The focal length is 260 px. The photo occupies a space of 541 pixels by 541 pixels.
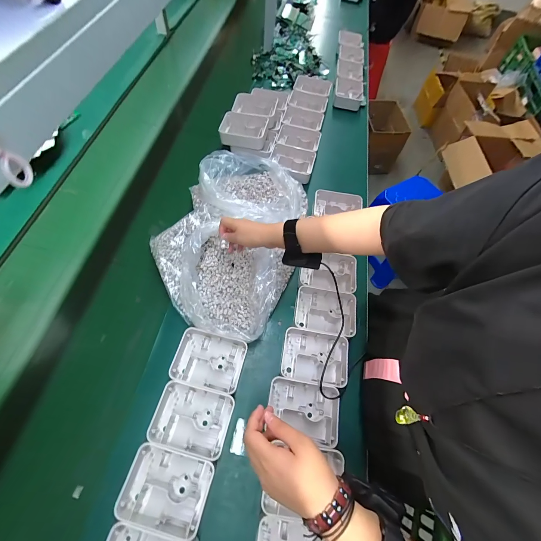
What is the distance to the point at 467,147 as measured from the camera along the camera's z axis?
4.881 ft

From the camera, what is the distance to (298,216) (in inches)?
26.56

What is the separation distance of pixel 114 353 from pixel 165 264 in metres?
0.208

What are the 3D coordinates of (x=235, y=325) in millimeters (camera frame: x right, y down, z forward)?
(-72, 113, 539)

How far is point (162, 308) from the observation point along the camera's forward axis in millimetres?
598

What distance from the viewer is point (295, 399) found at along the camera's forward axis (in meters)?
0.511

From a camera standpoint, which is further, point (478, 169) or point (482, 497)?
point (478, 169)

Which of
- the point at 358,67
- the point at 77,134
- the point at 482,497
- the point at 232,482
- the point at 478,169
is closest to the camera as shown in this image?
the point at 482,497

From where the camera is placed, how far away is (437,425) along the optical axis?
0.772 feet

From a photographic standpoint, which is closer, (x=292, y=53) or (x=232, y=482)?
(x=232, y=482)

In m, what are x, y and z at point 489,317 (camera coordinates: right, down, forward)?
(0.170, 0.036, 0.206)

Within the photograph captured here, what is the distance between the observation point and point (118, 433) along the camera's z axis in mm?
492

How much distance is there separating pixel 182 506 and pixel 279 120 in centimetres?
97.0

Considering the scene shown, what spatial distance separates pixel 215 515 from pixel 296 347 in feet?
1.009

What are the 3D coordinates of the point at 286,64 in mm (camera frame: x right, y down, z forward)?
(59, -778, 1002)

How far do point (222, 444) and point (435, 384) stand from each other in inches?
14.73

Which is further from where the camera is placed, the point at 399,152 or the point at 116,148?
the point at 399,152

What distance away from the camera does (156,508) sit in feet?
1.371

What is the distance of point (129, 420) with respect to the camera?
1.657 ft

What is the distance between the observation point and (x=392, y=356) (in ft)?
1.346

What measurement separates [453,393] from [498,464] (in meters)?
0.054

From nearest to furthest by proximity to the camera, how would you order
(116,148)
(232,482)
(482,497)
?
1. (482,497)
2. (232,482)
3. (116,148)

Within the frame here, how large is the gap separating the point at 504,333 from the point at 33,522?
26.52 inches
